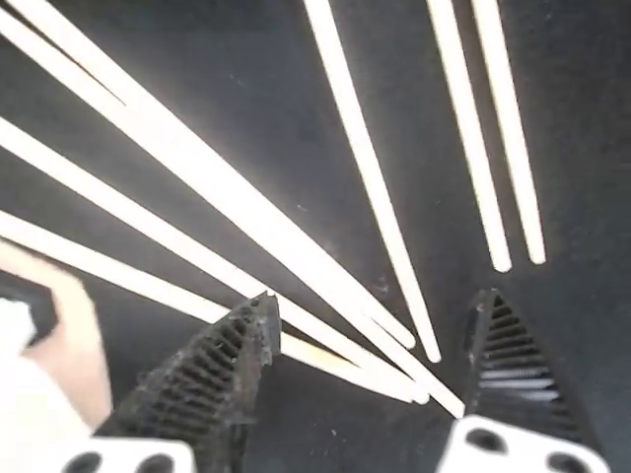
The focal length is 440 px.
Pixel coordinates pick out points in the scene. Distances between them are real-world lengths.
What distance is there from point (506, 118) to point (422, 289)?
5.9cm

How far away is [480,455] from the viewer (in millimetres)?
71

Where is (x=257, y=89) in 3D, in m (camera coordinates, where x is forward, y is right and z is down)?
(0.117, -0.017, -0.039)

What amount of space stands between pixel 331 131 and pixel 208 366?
0.070m

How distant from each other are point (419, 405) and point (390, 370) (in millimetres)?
22

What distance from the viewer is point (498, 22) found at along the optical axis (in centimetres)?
11.9

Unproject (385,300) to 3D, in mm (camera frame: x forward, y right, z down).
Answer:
(149, 21, 21)

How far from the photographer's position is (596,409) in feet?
0.605

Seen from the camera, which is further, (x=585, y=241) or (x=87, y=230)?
(x=585, y=241)

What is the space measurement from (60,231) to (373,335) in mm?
102

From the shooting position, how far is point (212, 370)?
95 mm

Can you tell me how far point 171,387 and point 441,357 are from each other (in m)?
0.105

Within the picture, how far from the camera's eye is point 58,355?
0.140 meters

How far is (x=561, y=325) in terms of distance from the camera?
0.164m

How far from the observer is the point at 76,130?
115 millimetres

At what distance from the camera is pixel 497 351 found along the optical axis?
93 mm

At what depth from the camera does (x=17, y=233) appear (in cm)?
12.3

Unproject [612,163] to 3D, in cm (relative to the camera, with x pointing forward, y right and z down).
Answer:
(14.0, 9.0, -2.3)

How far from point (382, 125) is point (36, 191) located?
0.315 ft

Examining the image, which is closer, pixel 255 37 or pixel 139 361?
pixel 255 37
